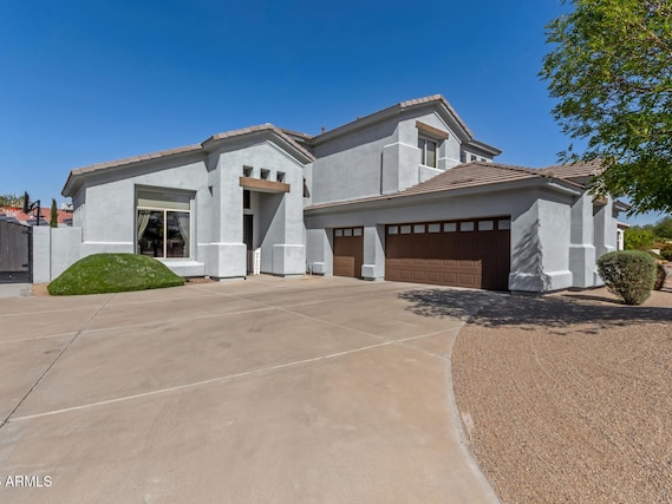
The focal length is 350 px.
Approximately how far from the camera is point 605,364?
4.43m

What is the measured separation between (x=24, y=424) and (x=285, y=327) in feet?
13.5

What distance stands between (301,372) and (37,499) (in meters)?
2.71

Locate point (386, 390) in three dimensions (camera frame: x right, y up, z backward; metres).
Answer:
(0.60, -1.60, -4.08)

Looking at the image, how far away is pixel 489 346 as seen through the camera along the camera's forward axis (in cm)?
559

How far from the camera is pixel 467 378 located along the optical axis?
14.5ft

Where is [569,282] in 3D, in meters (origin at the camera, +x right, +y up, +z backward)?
(8.37, -1.09, -12.35)

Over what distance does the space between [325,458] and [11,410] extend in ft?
10.7

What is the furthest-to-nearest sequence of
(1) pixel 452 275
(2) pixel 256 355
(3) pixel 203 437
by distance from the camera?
(1) pixel 452 275
(2) pixel 256 355
(3) pixel 203 437

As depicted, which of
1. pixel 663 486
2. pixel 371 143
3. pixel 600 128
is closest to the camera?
pixel 663 486

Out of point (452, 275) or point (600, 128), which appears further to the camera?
point (452, 275)

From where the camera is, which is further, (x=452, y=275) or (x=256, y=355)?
(x=452, y=275)

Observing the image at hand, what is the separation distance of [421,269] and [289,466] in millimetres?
12369

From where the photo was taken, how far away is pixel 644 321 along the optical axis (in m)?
6.02

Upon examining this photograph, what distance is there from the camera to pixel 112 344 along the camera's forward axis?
588 cm

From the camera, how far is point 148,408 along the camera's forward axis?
365 cm

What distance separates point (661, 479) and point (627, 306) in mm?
8067

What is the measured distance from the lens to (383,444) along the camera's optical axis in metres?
3.01

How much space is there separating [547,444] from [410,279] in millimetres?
11959

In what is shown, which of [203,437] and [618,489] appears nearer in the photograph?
[618,489]

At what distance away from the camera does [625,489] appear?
2356 mm

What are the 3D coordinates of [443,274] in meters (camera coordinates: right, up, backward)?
(4.21, -0.87, -13.61)

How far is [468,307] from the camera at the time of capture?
29.7ft
